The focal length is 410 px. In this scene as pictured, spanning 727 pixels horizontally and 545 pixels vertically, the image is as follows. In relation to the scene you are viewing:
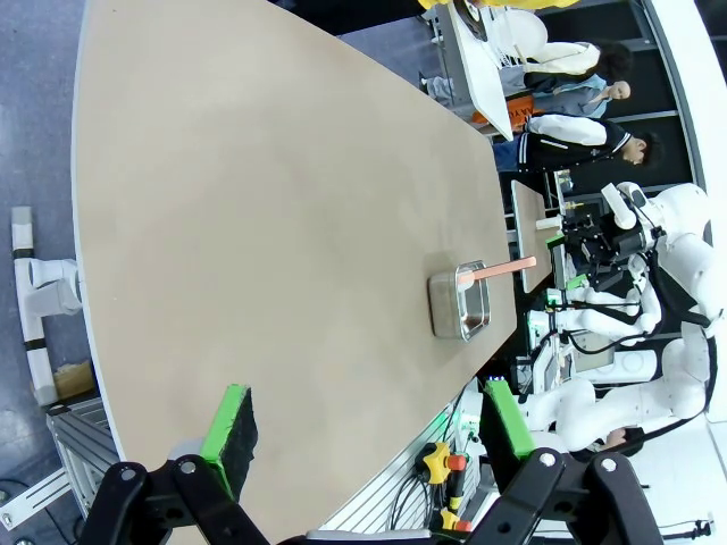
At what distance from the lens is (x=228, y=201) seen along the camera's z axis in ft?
1.133

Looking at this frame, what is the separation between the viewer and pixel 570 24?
3.846 meters

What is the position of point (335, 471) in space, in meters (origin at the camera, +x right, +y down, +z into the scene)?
(-0.030, 0.217, 0.429)

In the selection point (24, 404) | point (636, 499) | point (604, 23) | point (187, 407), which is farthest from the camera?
point (604, 23)

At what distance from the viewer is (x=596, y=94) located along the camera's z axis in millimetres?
2625

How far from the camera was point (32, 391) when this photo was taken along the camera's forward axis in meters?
0.758

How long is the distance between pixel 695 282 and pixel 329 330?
1.938 feet

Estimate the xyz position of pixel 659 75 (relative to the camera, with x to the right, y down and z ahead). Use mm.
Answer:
(3369, -2309, 3398)

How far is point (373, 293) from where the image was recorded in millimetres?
533

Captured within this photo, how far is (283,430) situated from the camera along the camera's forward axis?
0.372 meters

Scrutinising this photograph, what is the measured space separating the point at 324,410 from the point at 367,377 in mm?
90

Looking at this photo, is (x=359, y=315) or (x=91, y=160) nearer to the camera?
(x=91, y=160)

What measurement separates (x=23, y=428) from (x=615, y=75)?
3.775m

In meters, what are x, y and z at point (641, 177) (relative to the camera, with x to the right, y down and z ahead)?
(3.075, -1.116, 3.736)

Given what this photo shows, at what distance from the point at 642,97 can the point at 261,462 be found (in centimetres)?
508.3

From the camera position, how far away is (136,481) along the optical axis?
0.088 m

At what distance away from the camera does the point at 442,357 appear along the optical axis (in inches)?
27.67

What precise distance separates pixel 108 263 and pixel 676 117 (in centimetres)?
514.5

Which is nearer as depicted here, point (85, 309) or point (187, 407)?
point (85, 309)

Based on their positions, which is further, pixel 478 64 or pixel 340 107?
pixel 478 64

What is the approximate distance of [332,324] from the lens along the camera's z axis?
45.3 cm

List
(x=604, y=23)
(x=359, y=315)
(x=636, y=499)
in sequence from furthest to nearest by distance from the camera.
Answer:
1. (x=604, y=23)
2. (x=359, y=315)
3. (x=636, y=499)

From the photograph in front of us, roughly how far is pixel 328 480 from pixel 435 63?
12.440 ft
